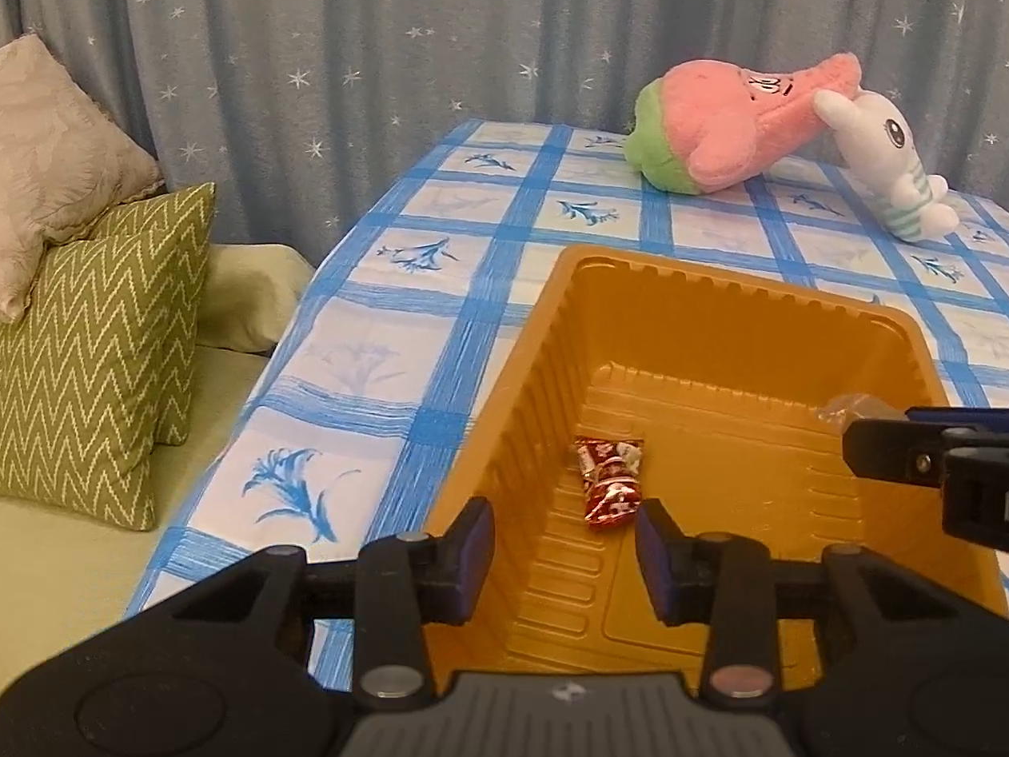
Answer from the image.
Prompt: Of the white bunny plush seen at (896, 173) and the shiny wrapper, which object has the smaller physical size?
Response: The shiny wrapper

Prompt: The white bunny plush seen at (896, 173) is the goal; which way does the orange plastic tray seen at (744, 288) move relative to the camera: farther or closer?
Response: Farther

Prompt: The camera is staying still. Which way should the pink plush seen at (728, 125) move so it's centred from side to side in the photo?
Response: Left

